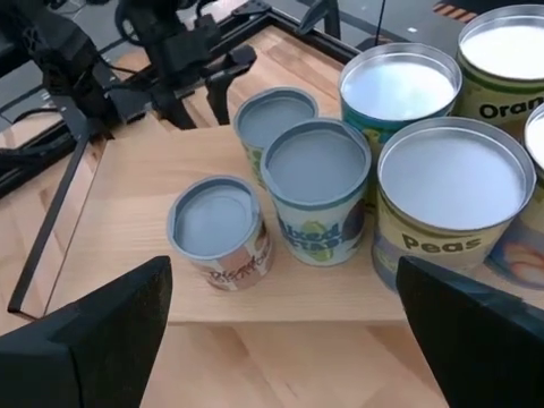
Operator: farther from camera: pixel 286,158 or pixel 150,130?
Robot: Pixel 150,130
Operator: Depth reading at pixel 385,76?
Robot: Roughly 9.0in
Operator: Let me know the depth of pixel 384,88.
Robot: Roughly 8.8in
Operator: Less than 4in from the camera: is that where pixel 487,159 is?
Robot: No
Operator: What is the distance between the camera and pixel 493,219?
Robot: Roughly 6.6in
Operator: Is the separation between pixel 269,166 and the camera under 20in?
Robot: Yes
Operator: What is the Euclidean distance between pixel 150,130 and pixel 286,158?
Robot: Roughly 17.7in
